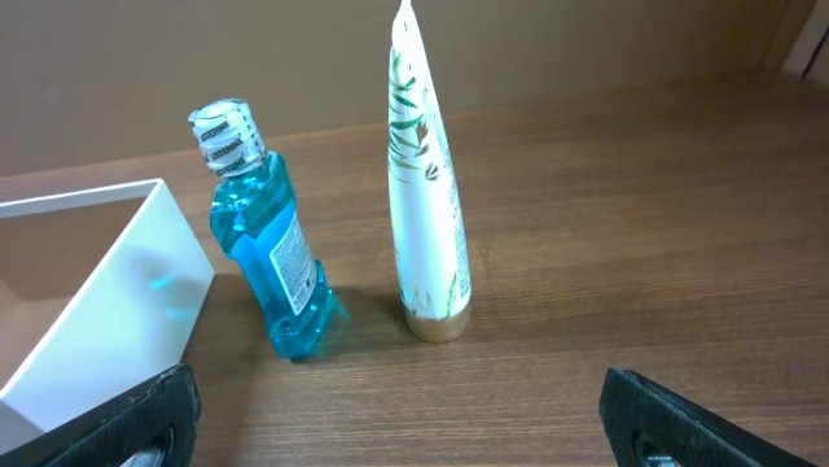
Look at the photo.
the box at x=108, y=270 left/right of gripper ... Left
approach-axis distance from the gripper tips to the box ... 6 in
lateral move to align with the blue bottle at x=254, y=221 ... Left: 3 in
camera-to-blue bottle at x=254, y=221 distance ... 9 in
